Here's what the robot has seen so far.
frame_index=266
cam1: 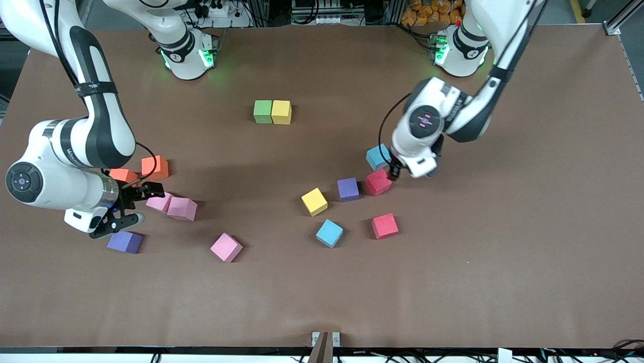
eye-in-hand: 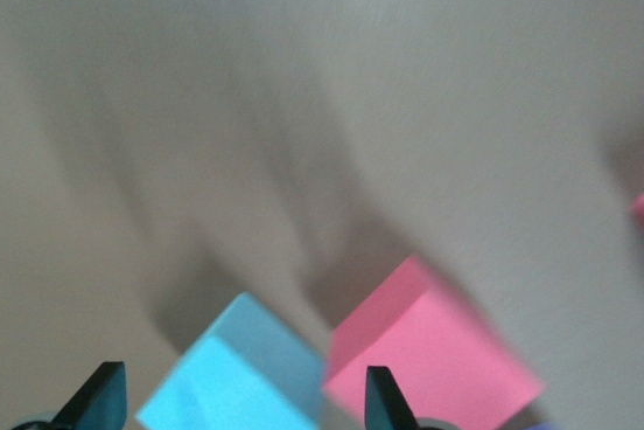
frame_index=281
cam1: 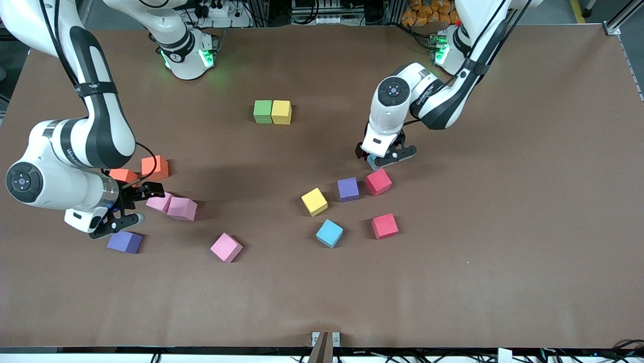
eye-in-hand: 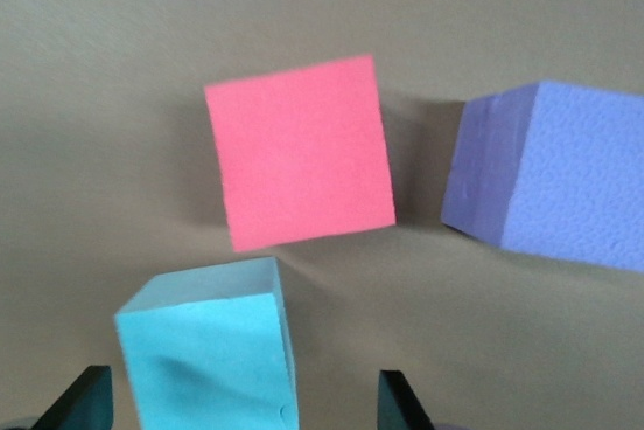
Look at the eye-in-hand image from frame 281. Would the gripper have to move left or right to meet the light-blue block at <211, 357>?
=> Left
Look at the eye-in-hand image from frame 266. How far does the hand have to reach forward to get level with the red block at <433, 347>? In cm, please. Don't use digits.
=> One centimetre
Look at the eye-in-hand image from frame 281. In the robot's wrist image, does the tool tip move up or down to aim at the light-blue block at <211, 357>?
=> Up
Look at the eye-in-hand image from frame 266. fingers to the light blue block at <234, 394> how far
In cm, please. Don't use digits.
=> Three centimetres
